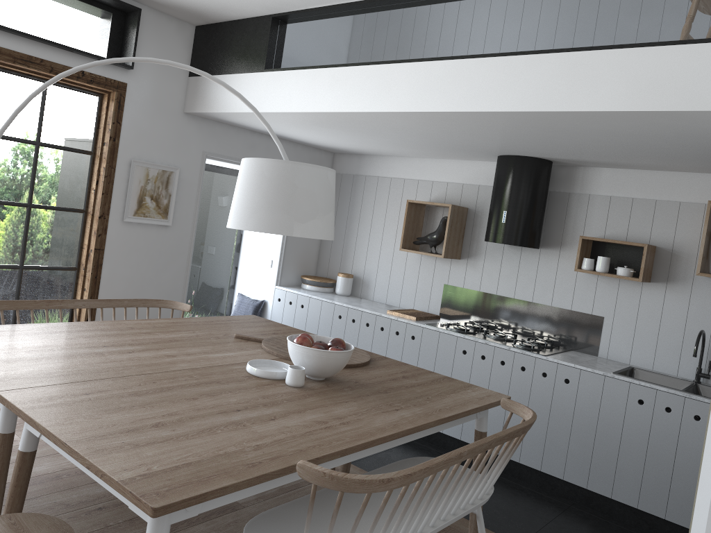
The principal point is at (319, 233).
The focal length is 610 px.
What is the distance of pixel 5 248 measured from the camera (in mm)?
4166

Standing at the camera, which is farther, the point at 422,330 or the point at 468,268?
the point at 468,268

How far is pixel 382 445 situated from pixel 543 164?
3018 mm

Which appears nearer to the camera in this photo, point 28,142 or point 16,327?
point 16,327

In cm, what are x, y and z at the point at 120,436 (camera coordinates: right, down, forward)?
(-60, 61, 184)

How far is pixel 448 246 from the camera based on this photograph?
16.8 feet

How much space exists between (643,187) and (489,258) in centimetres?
128

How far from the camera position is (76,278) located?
4572mm

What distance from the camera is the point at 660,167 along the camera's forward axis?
4.22m

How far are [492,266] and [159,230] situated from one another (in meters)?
2.75

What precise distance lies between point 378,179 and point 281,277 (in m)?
1.35

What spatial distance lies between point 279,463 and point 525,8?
2.58 metres

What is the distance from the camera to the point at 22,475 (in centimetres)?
206

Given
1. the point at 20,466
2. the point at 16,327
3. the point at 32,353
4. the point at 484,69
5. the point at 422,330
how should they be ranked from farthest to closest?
the point at 422,330
the point at 484,69
the point at 16,327
the point at 32,353
the point at 20,466

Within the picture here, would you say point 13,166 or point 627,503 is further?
point 13,166

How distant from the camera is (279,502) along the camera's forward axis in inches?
124

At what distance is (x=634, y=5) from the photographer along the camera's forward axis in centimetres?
283

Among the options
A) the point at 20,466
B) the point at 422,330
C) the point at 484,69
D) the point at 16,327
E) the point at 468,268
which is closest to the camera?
the point at 20,466

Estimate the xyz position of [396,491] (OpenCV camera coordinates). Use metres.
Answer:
(0.31, 1.02, 2.42)

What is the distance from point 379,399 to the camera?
8.61ft

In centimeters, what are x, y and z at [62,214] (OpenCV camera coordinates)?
(-186, -14, 443)

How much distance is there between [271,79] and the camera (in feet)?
14.0

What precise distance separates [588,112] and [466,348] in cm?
226
